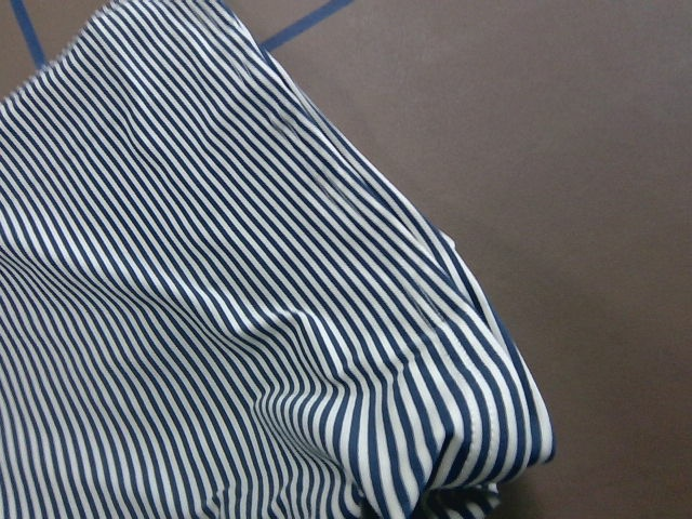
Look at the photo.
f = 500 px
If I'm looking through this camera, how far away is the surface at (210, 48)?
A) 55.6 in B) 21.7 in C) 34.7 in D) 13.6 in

D

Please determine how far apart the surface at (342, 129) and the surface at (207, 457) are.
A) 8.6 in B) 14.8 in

A

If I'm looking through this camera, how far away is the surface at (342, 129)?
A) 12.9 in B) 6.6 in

A

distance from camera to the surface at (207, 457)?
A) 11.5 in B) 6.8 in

A

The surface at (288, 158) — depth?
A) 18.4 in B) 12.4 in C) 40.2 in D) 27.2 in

B

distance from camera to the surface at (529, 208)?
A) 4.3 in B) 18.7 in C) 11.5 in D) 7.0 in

C

